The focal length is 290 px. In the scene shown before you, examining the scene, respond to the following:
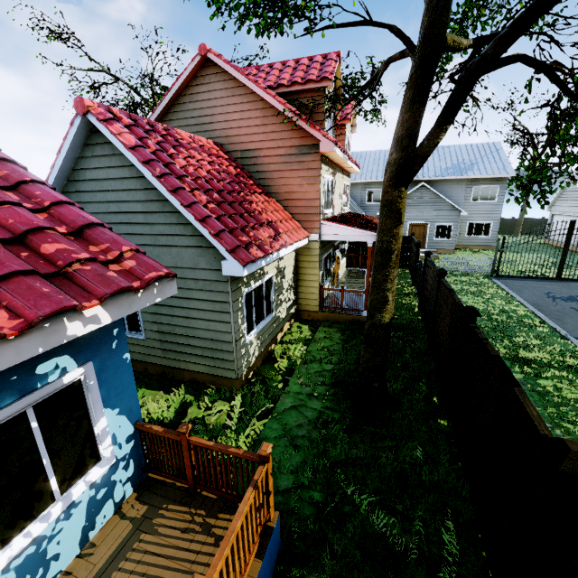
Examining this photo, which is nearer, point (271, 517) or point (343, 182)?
point (271, 517)

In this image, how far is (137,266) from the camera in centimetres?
313

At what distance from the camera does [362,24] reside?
6.26m

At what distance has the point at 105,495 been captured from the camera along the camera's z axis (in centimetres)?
354

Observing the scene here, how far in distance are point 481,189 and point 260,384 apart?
2712cm

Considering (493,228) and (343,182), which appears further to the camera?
(493,228)

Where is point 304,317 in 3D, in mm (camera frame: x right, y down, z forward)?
(639, 1150, 11680)

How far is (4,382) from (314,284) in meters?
9.35

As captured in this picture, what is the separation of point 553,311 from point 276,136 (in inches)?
542

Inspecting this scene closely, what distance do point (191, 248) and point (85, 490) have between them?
4.56 metres

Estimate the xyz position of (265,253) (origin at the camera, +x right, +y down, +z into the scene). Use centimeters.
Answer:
(-57, -86, 694)

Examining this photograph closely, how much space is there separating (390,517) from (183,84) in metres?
13.5

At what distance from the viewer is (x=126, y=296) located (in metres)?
2.87

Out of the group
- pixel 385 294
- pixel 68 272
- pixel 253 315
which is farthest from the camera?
pixel 253 315

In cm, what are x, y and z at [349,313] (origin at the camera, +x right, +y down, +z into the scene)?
(231, 95, 1109)

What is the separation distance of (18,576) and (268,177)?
1049 centimetres

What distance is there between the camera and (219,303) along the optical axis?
6.69m

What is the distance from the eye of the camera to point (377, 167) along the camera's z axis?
2845 cm

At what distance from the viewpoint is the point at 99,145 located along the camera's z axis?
653 centimetres

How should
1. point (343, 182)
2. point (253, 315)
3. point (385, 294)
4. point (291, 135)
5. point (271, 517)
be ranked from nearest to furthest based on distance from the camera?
point (271, 517)
point (385, 294)
point (253, 315)
point (291, 135)
point (343, 182)

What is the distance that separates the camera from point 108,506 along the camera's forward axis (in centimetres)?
360

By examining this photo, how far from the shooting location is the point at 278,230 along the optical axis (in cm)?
848

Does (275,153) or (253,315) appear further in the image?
(275,153)
